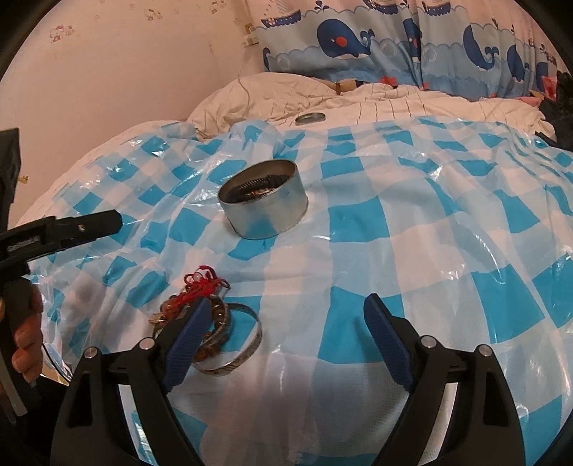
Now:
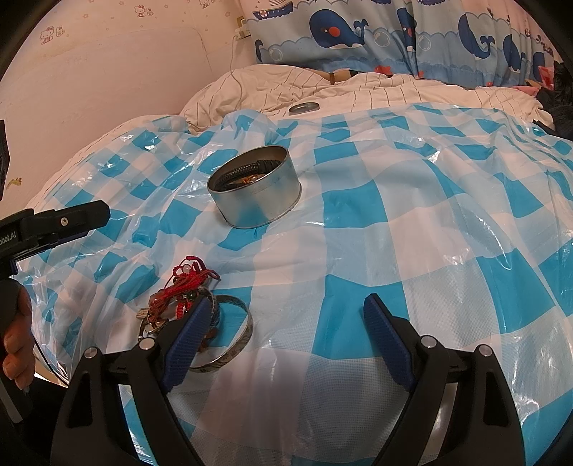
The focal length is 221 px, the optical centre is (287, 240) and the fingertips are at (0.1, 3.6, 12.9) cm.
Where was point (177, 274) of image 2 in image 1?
[188, 282]
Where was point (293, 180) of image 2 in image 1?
[301, 194]
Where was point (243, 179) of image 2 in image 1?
[253, 192]
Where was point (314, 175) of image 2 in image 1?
[321, 189]
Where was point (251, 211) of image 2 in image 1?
[260, 223]
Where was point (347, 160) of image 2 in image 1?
[353, 175]
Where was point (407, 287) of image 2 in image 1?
[406, 299]
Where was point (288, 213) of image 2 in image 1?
[295, 226]
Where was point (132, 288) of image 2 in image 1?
[143, 293]
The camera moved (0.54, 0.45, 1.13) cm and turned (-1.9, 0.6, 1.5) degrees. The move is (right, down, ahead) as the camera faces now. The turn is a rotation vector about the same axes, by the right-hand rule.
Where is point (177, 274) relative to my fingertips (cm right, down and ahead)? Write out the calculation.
Same point in image 1: (188, 282)
Lens distortion: too large to triangulate
Estimated depth ≈ 18.4 cm
Right of the camera ≈ -10.2 cm
Down from the camera ≈ 3.1 cm
From the fingertips = (right, down, depth) − fingertips = (-10.2, 3.1, 18.4) − (0.1, 3.6, 12.9) = (-10.3, -0.5, 5.5) cm
Between the fingers? no
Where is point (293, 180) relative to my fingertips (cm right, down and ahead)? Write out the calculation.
Same point in image 1: (301, 194)
Lens distortion: small
Corrected for the turn = (301, 194) rotated by (1.9, -0.6, -1.5) degrees = (297, 186)
Shift in y = 186 − 180 = 6 px, too small to triangulate
Estimated depth ≈ 22.5 cm
Right of the camera ≈ 0.6 cm
Down from the camera ≈ -6.3 cm
From the fingertips = (right, down, depth) − fingertips = (0.6, -6.3, 22.5) − (0.1, 3.6, 12.9) = (0.5, -9.9, 9.6) cm
Between the fingers? no
